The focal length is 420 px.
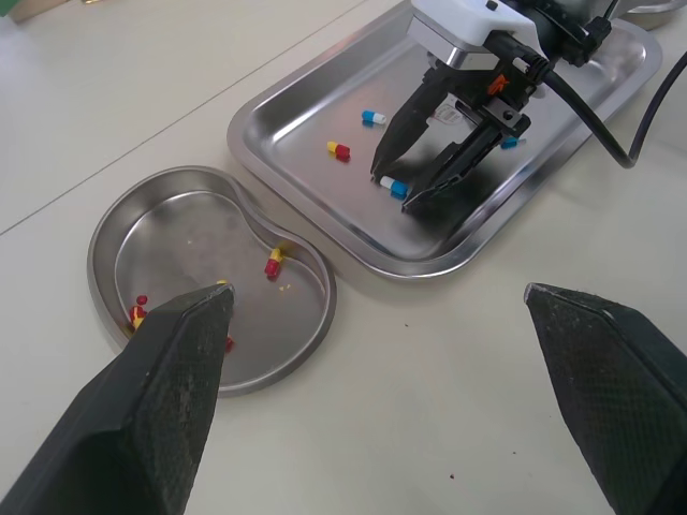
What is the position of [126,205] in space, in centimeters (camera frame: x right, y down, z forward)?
(-15.0, -3.7, 28.7)

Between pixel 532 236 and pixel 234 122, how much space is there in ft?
0.741

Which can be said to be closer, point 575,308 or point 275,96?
point 575,308

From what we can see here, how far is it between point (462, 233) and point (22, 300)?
29.2cm

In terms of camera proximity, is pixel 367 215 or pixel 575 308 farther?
pixel 367 215

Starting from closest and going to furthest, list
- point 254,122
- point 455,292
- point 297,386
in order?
point 297,386, point 455,292, point 254,122

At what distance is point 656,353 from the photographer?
0.066 metres

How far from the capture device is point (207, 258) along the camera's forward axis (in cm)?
28.1

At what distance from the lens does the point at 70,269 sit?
28.6 centimetres

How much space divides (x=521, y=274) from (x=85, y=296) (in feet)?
0.911

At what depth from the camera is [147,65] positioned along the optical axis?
15.97 inches

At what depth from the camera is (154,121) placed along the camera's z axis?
36.1 centimetres

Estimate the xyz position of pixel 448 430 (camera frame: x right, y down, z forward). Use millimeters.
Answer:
(52, 88, 216)

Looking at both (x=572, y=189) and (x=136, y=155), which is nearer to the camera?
(x=572, y=189)

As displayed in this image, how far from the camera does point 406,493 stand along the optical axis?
203 millimetres

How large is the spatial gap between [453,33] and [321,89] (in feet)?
0.568

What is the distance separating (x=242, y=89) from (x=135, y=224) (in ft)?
0.520

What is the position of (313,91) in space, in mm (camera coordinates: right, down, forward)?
(-27, -137, 346)

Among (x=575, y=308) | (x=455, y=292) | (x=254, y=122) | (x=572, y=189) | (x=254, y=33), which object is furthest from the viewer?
(x=254, y=33)

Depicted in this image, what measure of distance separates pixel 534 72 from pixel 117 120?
0.333 metres

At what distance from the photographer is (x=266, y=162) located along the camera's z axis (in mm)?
315

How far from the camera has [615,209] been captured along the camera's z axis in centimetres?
27.8

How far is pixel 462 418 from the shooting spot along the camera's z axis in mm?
219
